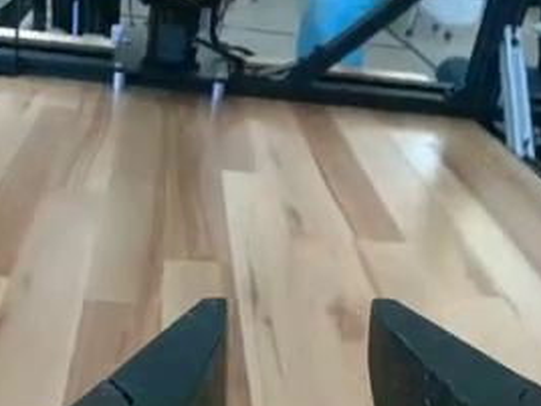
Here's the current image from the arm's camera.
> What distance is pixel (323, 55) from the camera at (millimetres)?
742 millimeters.
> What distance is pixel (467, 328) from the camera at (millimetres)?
402 millimeters.
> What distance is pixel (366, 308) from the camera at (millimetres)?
404 millimeters.
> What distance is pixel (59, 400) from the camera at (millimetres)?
298 millimeters.
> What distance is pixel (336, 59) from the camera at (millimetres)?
744 millimeters.
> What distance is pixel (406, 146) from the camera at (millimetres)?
676 millimeters.
